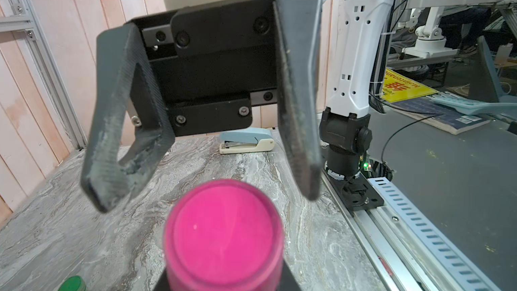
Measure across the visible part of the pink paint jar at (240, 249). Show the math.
Real size ≈ 3.1 cm
Endpoints: (164, 249), (283, 249)
Apparent size = 283 − 164 = 119 px
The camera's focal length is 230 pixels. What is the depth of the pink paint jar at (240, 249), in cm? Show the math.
Depth = focal length × real size ÷ apparent size = 230 × 3.1 ÷ 119 = 6.0 cm
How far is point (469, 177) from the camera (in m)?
0.452
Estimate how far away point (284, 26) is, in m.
0.094
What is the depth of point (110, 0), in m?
0.610
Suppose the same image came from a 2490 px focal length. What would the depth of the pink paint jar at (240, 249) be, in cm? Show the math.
Depth = focal length × real size ÷ apparent size = 2490 × 3.1 ÷ 119 = 64.9 cm
